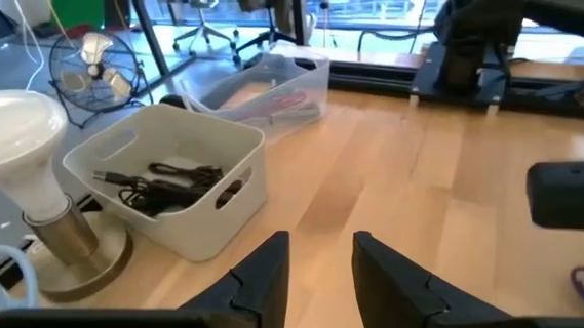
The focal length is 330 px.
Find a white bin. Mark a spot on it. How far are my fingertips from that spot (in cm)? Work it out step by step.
Where the fingertips would meet: pixel (319, 245), depth ≈ 11.0 cm
White bin: pixel (179, 137), depth ≈ 45.1 cm
Forward = object depth - fingertip depth = 45.1 - 11.0 = 34.1 cm
Right of the fingertips ≈ -15.9 cm
Down from the fingertips ≈ -8.7 cm
Straight-line distance = √(forward² + right² + down²) = √(34.1² + (-15.9)² + (-8.7)²) = 38.6 cm
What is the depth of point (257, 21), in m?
3.378
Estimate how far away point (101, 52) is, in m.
2.268
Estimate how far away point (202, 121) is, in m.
0.402
